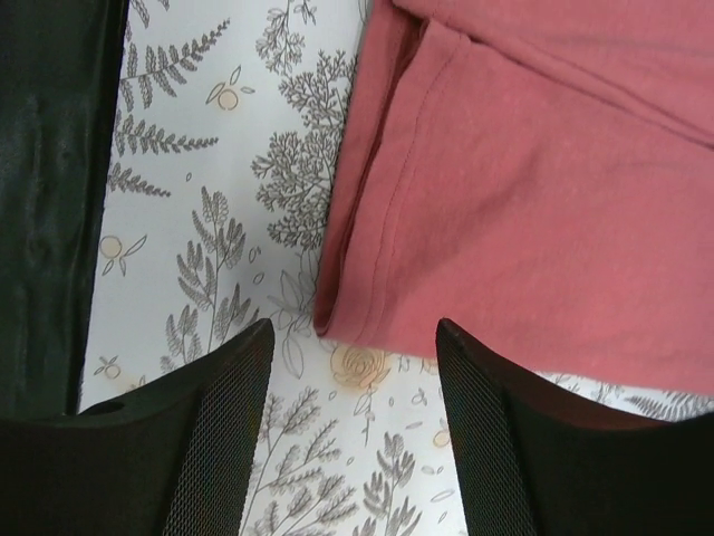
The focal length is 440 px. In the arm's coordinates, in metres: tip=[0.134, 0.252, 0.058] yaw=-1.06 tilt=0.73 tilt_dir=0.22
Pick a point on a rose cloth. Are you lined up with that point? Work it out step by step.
Rose cloth: pixel (524, 194)
Where the gripper would land, going straight down: (336, 308)
Gap right in the picture ≈ 0.095 m
Gap up in the picture ≈ 0.044 m
Picture right, in the arm's axes = (cos(yaw), sin(yaw)) = (cos(-1.06), sin(-1.06)) = (0.489, -0.872)
Picture up, in the arm's axes = (-sin(yaw), cos(yaw)) = (0.872, 0.489)
Move = gap right · picture right + gap up · picture up = 0.095 · (0.489, -0.872) + 0.044 · (0.872, 0.489) = (0.085, -0.061) m
New position = tip + move = (0.134, 0.252) + (0.085, -0.061) = (0.219, 0.191) m
Length of the move = √(0.085² + (-0.061)²) = 0.105 m
Lined up (within 0.02 m)? 0.105 ≥ 0.02, so no
